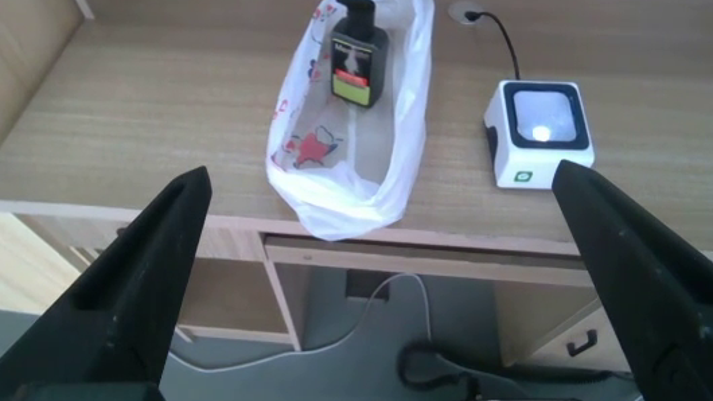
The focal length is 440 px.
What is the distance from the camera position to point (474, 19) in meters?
0.686

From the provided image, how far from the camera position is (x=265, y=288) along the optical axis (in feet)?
3.458

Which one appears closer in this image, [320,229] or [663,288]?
[663,288]

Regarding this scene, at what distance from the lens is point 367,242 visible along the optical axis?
1.862ft

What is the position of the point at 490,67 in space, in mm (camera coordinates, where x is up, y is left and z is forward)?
(183, -183, 631)

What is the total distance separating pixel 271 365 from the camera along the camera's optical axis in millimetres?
1077

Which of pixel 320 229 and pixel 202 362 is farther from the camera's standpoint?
pixel 202 362

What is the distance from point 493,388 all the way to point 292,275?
57.7 centimetres

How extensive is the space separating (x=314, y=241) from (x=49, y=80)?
41.6 cm

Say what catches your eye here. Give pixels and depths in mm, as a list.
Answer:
- bag (353, 108): 570 mm

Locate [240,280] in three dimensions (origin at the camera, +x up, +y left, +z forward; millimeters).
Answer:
(-192, 282, 1060)

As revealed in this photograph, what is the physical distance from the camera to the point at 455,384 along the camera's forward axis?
3.532 feet

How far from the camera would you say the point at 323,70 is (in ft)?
1.851

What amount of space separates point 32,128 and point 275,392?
0.770 meters

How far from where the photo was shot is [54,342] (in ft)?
0.243

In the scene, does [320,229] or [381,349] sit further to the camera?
[381,349]

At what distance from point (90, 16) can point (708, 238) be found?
2.792 feet

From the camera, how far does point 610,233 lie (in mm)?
106
